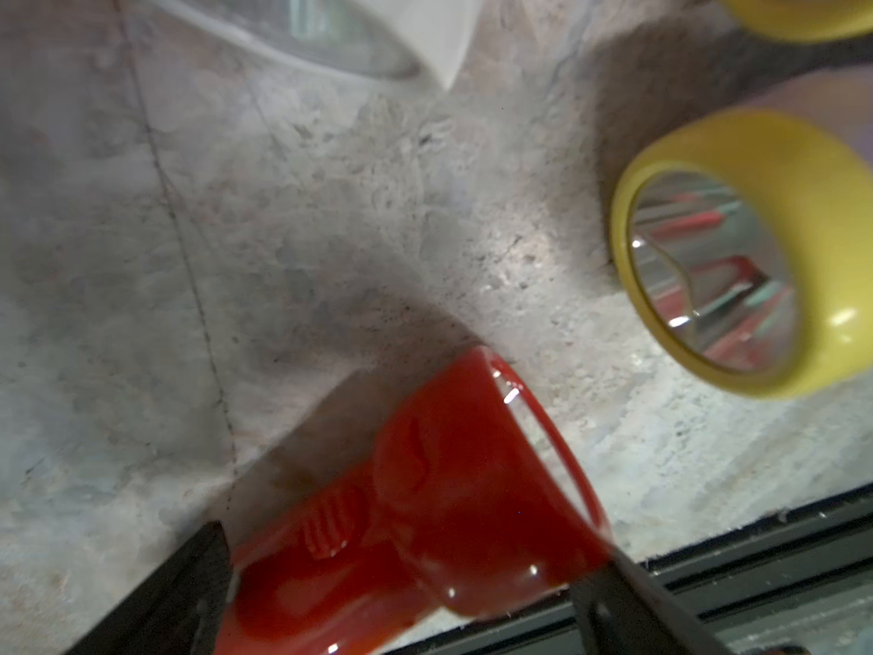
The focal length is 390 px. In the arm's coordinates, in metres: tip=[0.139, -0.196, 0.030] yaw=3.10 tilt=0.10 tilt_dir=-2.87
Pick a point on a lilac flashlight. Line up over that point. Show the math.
Lilac flashlight: pixel (811, 258)
Where the gripper would land: (395, 534)
Offset right in the image ≈ 0.063 m
Offset up in the image ≈ 0.068 m
Image right, in the arm's axes = (cos(yaw), sin(yaw)) = (cos(3.10), sin(3.10)) = (-0.999, 0.042)
Image up, in the arm's axes = (-sin(yaw), cos(yaw)) = (-0.042, -0.999)
Move = offset right · image right + offset up · image up = 0.063 · (-0.999, 0.042) + 0.068 · (-0.042, -0.999) = (-0.066, -0.065) m
Target = tip + move = (0.139, -0.196) + (-0.066, -0.065) = (0.073, -0.261) m
Distance to move = √((-0.066)² + (-0.065)²) = 0.093 m
Lined up already (within 0.02 m)? 0.093 ≥ 0.02, so no
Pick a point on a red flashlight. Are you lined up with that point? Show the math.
Red flashlight: pixel (449, 501)
Where the gripper would land: (395, 534)
Offset right in the image ≈ 0.010 m
Offset up in the image ≈ 0.020 m
Image right, in the arm's axes = (cos(yaw), sin(yaw)) = (cos(3.10), sin(3.10)) = (-0.999, 0.042)
Image up, in the arm's axes = (-sin(yaw), cos(yaw)) = (-0.042, -0.999)
Move = offset right · image right + offset up · image up = 0.010 · (-0.999, 0.042) + 0.020 · (-0.042, -0.999) = (-0.011, -0.020) m
Target = tip + move = (0.139, -0.196) + (-0.011, -0.020) = (0.128, -0.216) m
Distance to move = √((-0.011)² + (-0.020)²) = 0.023 m
Lined up (within 0.02 m)? 0.023 ≥ 0.02, so no
